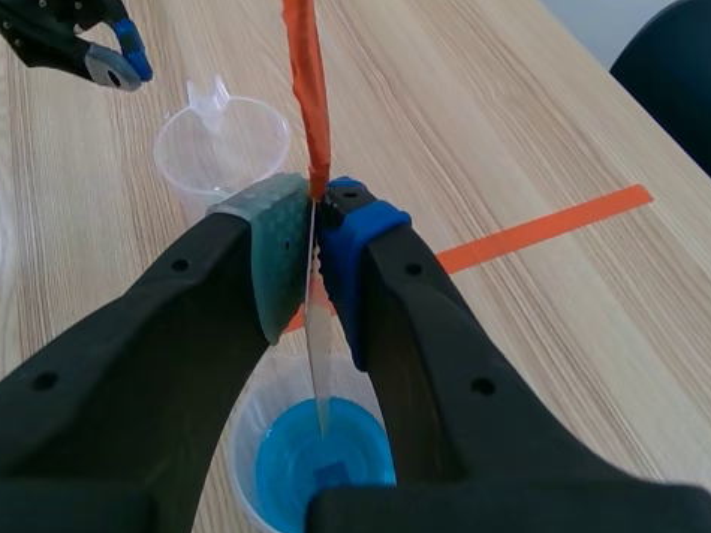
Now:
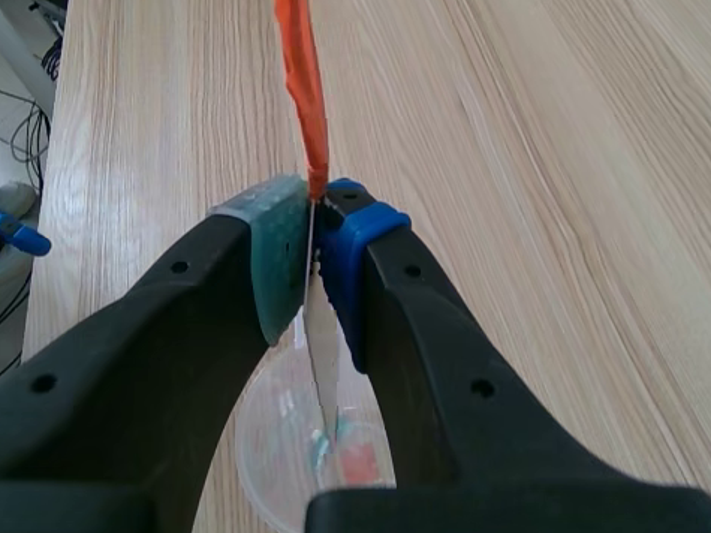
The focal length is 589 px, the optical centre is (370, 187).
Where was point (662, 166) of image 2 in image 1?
[442, 36]
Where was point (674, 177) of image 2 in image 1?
[450, 42]
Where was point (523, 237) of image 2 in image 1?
[350, 82]
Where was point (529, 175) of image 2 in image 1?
[353, 47]
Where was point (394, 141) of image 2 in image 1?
[254, 33]
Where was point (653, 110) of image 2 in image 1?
[437, 5]
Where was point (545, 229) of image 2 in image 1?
[365, 77]
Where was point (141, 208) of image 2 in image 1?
[56, 89]
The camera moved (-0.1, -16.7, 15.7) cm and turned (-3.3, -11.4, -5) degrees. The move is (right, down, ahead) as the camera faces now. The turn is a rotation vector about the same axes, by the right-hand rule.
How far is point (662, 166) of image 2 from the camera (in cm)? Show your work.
In image 1: (442, 36)
Lens distortion: small
Corrected for the turn = (442, 36) rotated by (3.3, 11.4, 5) degrees = (583, 4)
Disparity in y = 4 − 166 = -162 px
Pixels from centre = 4 − 187 = -183 px
Depth = (focal length × move down − pixels from centre × move ahead) ÷ disparity = (589 × (-16.7) − (-183) × 15.7) ÷ (-162) = (-9836.3 − (-2873.1)) ÷ (-162) = -6963.2 ÷ (-162) = 43.0 cm
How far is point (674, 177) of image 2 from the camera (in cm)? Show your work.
In image 1: (450, 42)
Lens distortion: small
Corrected for the turn = (450, 42) rotated by (3.3, 11.4, 5) degrees = (592, 10)
Disparity in y = 10 − 177 = -167 px
Pixels from centre = 10 − 187 = -177 px
Depth = (focal length × move down − pixels from centre × move ahead) ÷ disparity = (589 × (-16.7) − (-177) × 15.7) ÷ (-167) = (-9836.3 − (-2778.9)) ÷ (-167) = -7057.4 ÷ (-167) = 42.3 cm
